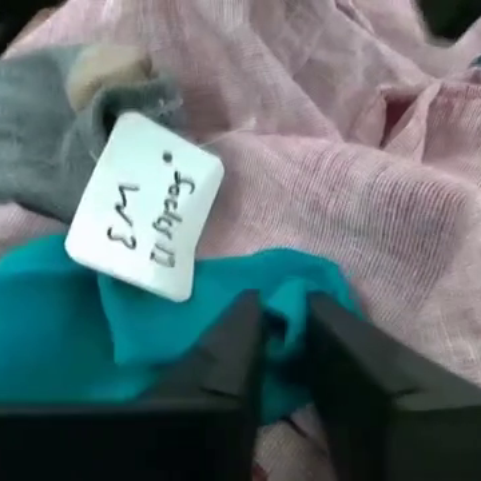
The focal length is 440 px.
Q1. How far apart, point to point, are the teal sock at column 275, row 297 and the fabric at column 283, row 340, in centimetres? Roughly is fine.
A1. approx. 1 cm

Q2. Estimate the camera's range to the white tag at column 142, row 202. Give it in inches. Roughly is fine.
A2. approx. 4 in

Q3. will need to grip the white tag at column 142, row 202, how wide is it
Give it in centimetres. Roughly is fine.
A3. approx. 3 cm

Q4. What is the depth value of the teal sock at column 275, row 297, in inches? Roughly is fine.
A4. approx. 4 in

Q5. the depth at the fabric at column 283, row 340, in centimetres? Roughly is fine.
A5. approx. 10 cm

